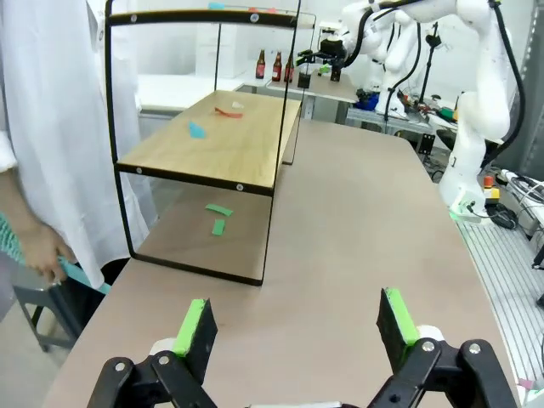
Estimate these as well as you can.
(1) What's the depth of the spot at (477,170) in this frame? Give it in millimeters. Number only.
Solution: 856
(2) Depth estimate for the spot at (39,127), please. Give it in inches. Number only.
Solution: 15.5
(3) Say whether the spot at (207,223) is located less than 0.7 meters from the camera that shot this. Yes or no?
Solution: yes
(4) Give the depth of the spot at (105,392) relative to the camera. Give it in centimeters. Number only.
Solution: 7.6
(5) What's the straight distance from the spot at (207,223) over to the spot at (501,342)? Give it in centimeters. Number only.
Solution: 53.5
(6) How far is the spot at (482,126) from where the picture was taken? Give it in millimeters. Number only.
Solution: 744
